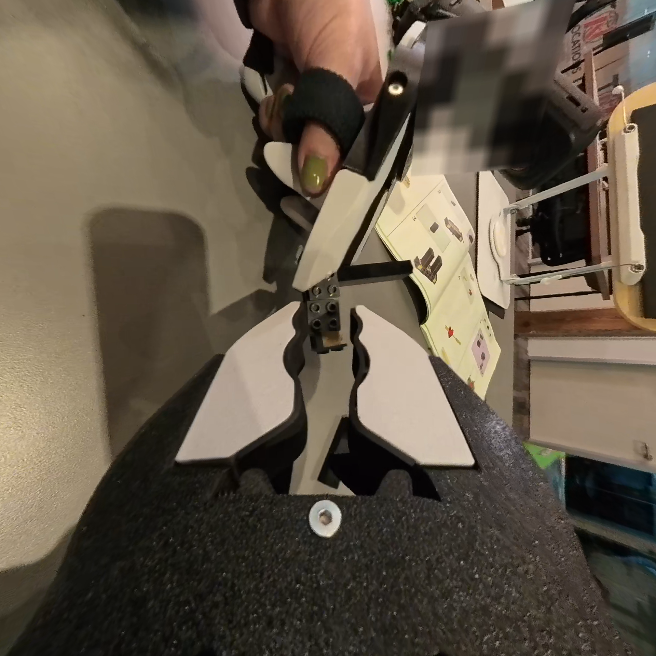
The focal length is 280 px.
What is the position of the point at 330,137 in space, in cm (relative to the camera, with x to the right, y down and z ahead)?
(0.1, -8.3, 12.0)

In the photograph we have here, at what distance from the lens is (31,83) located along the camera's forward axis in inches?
4.34

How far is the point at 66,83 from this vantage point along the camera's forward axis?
0.385 ft

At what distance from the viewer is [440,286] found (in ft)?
0.998

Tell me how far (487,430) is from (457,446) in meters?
0.010

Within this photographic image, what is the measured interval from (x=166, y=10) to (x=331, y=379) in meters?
0.236

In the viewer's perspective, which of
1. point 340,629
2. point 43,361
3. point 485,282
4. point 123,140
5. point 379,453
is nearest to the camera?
point 340,629

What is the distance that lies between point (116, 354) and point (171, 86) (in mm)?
141

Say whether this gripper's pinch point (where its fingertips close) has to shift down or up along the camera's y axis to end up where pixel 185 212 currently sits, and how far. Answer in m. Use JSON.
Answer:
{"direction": "up", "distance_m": 0.052}

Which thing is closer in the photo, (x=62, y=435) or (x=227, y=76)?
(x=62, y=435)

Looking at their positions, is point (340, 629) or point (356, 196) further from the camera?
point (356, 196)

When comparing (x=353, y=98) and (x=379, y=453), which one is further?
(x=353, y=98)

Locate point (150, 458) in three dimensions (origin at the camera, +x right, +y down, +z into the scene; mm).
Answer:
(-40, 30, 62)

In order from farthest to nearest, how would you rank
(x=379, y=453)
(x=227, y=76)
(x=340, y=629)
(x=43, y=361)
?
(x=227, y=76) > (x=43, y=361) > (x=379, y=453) > (x=340, y=629)

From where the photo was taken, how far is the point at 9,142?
10.6cm

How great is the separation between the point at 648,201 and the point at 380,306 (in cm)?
38.9

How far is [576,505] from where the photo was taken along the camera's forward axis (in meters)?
2.931

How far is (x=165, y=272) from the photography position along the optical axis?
140 millimetres

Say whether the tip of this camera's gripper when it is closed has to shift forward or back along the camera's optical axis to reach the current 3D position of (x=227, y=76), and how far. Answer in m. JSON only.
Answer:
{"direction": "forward", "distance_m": 0.023}

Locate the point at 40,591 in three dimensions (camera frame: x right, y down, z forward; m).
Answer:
(-0.112, 0.102, 0.107)

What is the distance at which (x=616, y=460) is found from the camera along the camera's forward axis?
2.607m

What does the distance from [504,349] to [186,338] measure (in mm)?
544

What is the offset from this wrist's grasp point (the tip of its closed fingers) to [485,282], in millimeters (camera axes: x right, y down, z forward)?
(255, -64, 303)

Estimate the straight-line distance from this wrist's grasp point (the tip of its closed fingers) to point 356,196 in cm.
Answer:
5.5

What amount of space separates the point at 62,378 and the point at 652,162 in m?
0.619

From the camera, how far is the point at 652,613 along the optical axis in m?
2.373

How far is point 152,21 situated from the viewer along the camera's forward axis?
14.0 centimetres
